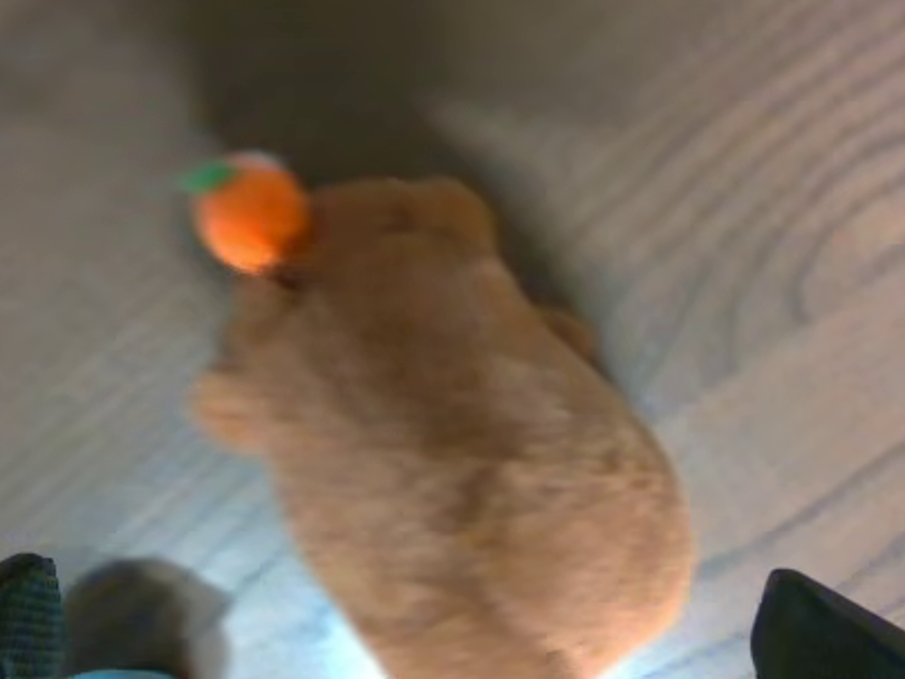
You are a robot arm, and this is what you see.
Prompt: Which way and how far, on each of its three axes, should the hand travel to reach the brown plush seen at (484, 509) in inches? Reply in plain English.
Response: 0.6 inches to the right, 0.0 inches up and 1.0 inches forward in the gripper frame.

